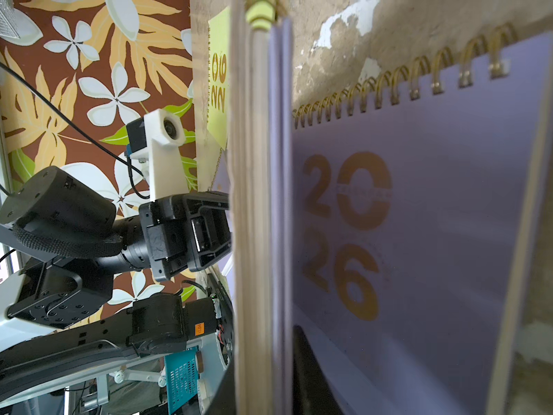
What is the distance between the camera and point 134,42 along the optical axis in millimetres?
564

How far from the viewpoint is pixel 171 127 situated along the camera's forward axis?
237 mm

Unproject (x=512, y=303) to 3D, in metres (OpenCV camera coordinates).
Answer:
(0.074, 0.028, 0.075)

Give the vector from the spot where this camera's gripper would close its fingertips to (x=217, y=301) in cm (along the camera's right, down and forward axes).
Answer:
(-10.9, 11.5, 34.1)

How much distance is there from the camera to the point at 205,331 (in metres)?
0.420

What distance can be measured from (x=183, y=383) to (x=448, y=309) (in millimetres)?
951

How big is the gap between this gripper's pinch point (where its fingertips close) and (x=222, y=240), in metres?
0.134

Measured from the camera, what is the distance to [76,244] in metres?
0.205

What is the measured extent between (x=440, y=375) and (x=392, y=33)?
14.1 cm

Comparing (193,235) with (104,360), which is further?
(104,360)

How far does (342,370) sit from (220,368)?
0.104 m

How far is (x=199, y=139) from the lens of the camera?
1.839ft

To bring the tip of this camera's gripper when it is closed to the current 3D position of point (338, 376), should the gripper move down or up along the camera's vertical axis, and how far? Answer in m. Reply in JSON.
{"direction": "down", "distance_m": 0.048}

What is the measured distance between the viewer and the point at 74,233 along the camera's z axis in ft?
0.667

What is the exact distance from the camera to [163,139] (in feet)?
0.737

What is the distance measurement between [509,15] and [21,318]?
38.8 cm

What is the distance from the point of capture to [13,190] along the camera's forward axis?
19.73 inches

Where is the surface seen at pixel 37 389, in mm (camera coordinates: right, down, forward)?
(-355, 252, 334)

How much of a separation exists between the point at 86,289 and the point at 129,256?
0.054m

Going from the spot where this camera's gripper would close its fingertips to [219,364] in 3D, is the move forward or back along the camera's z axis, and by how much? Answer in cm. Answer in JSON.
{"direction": "back", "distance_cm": 2.3}

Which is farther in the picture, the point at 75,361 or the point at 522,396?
the point at 75,361

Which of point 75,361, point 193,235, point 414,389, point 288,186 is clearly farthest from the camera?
point 75,361

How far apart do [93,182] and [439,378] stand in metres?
0.717

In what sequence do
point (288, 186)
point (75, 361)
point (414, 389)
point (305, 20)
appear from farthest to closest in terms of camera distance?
point (75, 361), point (305, 20), point (414, 389), point (288, 186)

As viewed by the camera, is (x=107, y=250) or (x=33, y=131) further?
(x=33, y=131)

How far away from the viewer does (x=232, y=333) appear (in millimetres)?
373

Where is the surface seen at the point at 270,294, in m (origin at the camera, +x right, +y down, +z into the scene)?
(-0.002, 0.021, 0.061)
